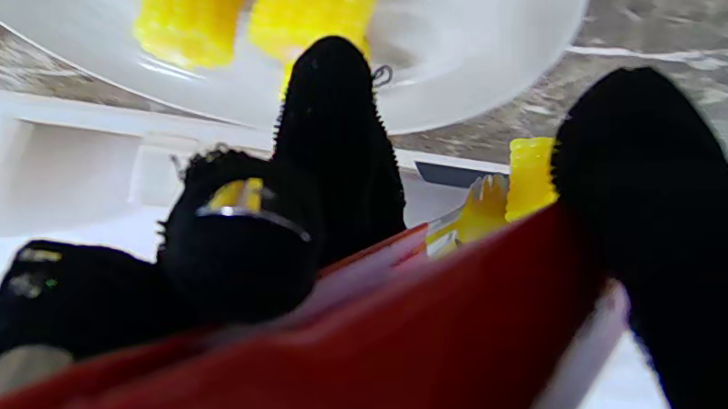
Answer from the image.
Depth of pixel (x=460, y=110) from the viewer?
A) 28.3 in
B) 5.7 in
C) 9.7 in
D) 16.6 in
C

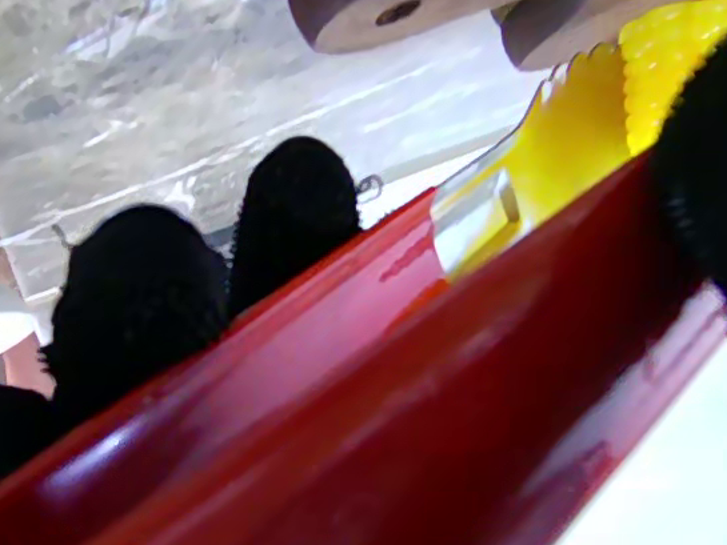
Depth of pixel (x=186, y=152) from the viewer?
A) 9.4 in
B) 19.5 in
A

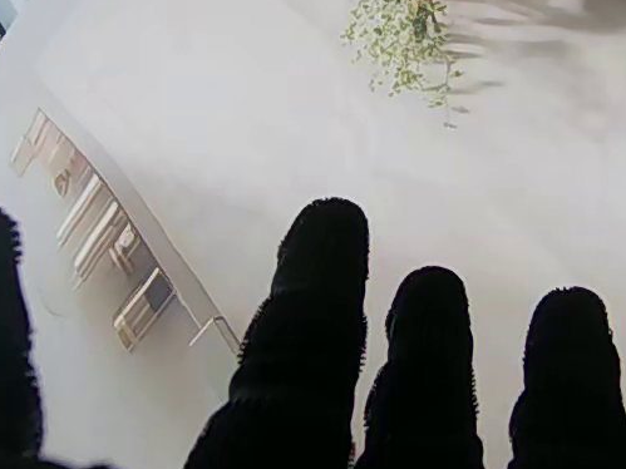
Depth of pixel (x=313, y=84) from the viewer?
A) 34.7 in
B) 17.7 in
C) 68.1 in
A

